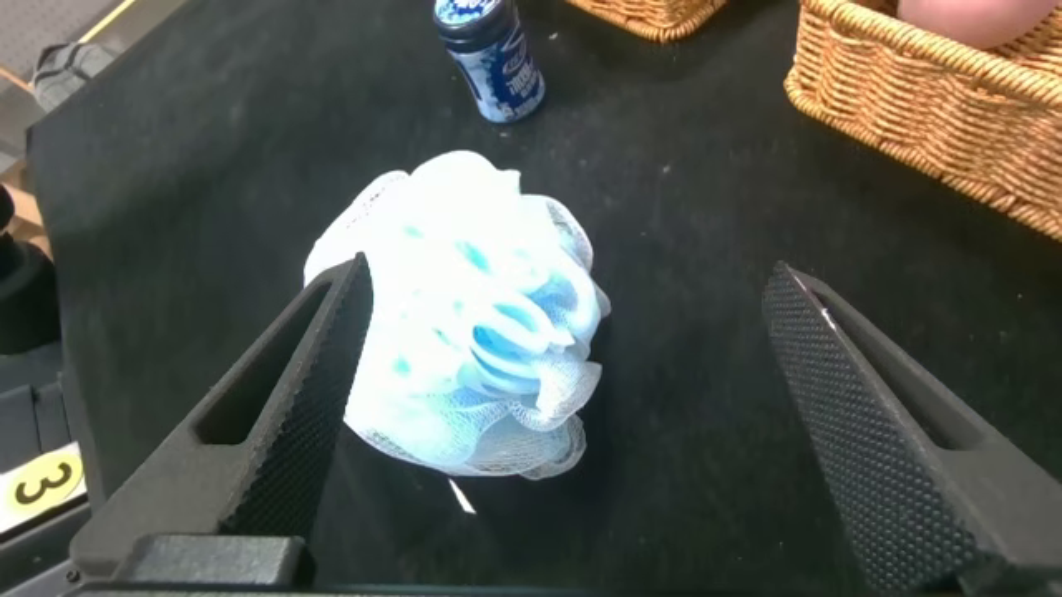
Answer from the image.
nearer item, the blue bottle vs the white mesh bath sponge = the white mesh bath sponge
